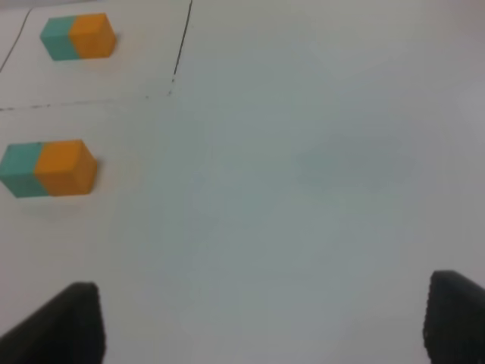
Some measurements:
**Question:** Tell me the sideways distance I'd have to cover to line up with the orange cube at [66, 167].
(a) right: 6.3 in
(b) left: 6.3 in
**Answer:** b

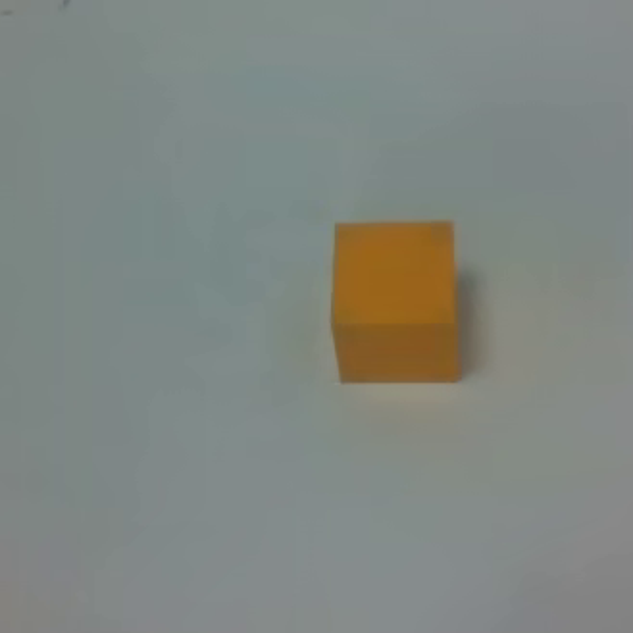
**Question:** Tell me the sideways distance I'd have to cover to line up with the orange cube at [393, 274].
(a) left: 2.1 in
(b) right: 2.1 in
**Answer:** b

